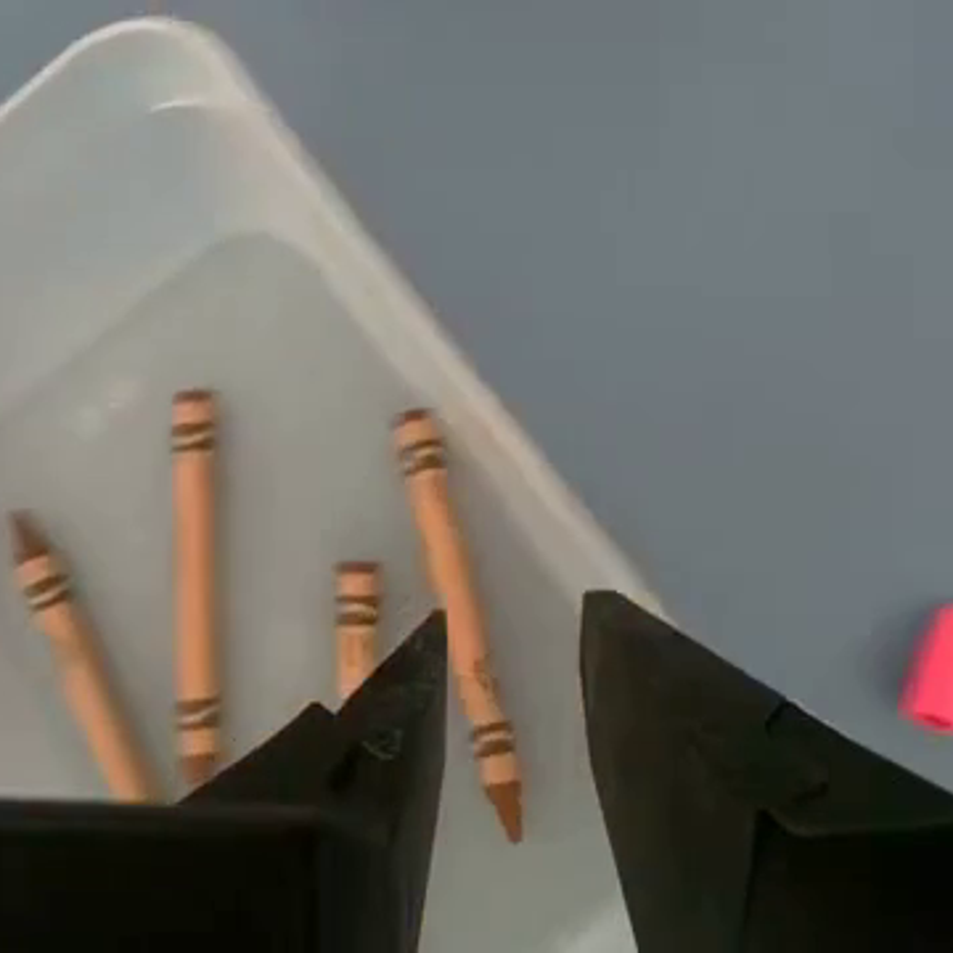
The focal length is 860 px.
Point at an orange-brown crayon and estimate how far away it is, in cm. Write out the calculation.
Location: (419, 446)
Edge pixels: (411, 411), (519, 836)
Size in pixels = √((519 − 411)² + (836 − 411)²) = 439 px
True size ≈ 9.4 cm
Depth = focal length × true size / size in pixels = 860 × 9.4 / 439 = 18.4 cm
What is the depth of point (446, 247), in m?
0.199
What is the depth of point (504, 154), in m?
0.199
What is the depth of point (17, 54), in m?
0.220
